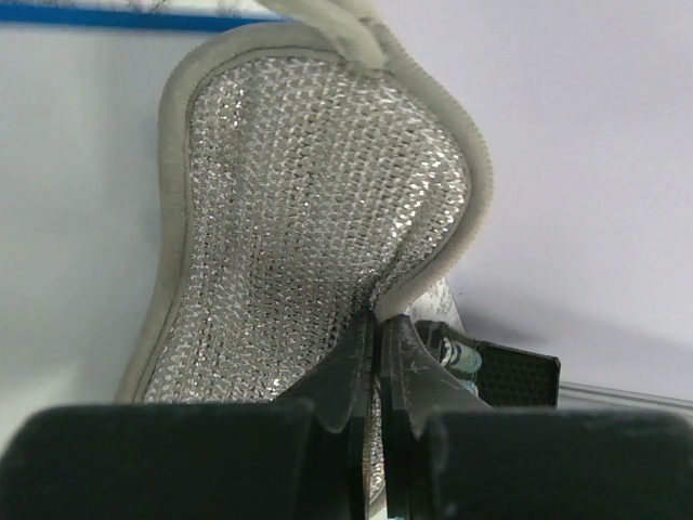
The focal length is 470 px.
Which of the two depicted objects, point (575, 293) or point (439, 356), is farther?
point (575, 293)

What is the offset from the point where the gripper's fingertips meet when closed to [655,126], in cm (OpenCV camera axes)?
(30.0, -15.6, 29.1)

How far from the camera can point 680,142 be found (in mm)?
444

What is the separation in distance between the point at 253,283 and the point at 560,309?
76.5 centimetres

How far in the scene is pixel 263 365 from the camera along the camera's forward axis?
139 mm

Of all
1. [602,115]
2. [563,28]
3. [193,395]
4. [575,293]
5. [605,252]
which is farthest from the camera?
[575,293]

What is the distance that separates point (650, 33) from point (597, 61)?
0.047m

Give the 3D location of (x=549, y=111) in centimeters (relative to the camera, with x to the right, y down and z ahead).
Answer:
(21.5, -15.8, 47.3)

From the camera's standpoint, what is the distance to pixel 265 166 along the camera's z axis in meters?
0.118

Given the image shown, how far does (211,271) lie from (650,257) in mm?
648

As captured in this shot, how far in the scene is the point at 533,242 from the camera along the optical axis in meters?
0.657

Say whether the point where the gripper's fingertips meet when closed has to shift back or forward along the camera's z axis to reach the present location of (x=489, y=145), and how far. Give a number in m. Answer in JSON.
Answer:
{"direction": "forward", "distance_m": 0.392}

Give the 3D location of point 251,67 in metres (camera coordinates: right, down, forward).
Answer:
(-0.022, -0.045, 0.111)

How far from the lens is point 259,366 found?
0.139m

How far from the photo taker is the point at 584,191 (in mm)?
544

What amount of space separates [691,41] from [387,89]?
410 millimetres

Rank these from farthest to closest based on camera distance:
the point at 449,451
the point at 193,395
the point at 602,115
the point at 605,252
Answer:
the point at 605,252 > the point at 602,115 > the point at 193,395 > the point at 449,451

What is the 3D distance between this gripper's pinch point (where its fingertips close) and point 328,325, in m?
0.022

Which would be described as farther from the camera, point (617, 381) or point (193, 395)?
point (617, 381)

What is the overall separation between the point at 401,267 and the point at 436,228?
0.015 metres

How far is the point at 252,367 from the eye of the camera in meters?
0.139

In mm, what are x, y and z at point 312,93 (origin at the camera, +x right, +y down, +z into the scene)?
(-8, -39, 111)

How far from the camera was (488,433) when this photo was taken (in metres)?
0.031

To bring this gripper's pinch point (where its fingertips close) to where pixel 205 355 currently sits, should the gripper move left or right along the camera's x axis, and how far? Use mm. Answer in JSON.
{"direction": "left", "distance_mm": 53}

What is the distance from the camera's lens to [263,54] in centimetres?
10.9

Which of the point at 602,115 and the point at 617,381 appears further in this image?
the point at 617,381

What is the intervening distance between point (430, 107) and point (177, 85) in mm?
61
